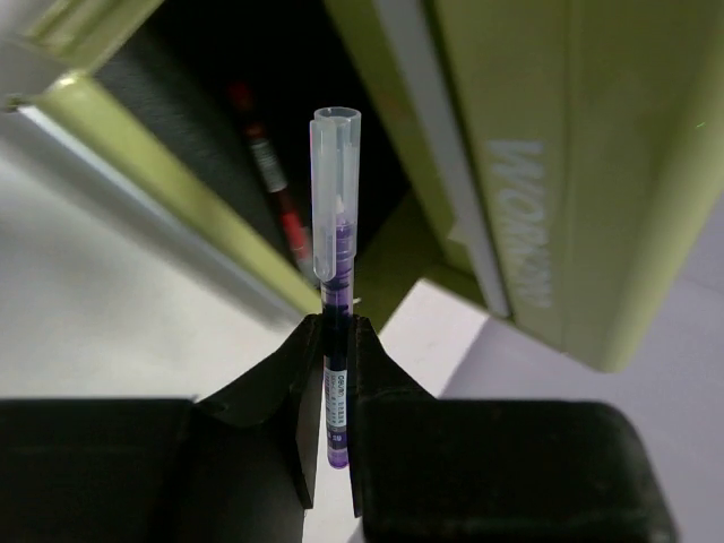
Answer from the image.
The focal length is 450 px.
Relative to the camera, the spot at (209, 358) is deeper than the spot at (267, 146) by 3.1 inches.
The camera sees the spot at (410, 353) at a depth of 22.1 inches.
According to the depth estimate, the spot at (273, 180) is 9.2 inches from the camera.
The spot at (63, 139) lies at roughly 4.5 inches from the camera.
